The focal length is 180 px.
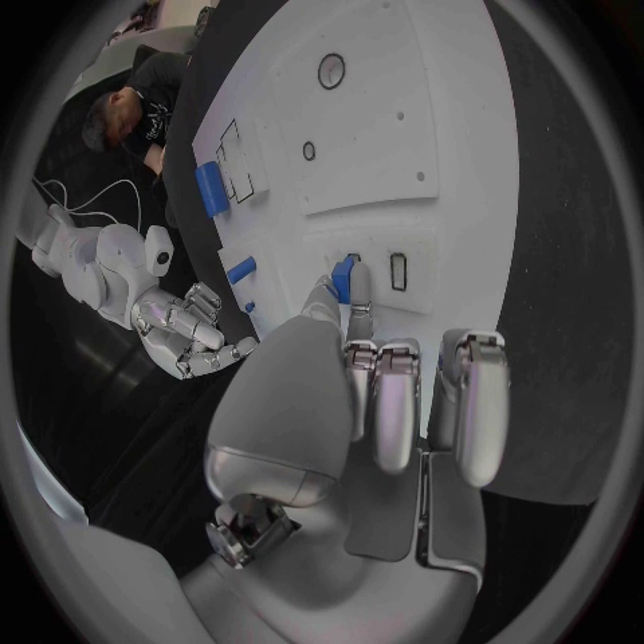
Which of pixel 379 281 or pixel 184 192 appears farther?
pixel 184 192

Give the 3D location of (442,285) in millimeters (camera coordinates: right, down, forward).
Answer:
(87, -22, 116)

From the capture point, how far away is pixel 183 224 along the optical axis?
42.3 centimetres

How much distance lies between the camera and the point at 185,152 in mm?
246

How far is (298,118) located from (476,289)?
167 millimetres

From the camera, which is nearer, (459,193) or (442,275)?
(459,193)

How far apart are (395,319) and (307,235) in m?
0.101

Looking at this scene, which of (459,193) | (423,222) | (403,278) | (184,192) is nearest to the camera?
(459,193)

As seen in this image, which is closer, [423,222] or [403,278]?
[423,222]

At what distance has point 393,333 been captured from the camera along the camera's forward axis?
0.164 meters

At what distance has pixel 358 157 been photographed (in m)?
0.101

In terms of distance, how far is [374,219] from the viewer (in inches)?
4.91

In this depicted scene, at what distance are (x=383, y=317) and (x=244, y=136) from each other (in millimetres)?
196

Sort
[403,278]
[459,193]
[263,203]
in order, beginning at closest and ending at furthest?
[459,193], [403,278], [263,203]

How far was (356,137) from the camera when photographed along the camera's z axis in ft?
0.310

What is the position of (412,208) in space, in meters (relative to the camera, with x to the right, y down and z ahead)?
(0.060, -0.061, 0.105)

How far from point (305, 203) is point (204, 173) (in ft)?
0.533

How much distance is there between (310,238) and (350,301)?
0.210ft

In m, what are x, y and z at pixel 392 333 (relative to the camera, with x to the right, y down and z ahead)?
(0.065, 0.008, 0.165)

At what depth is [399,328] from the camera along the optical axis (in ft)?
0.519

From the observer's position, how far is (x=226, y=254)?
0.888ft

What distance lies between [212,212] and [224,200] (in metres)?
0.021

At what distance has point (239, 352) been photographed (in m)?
0.223
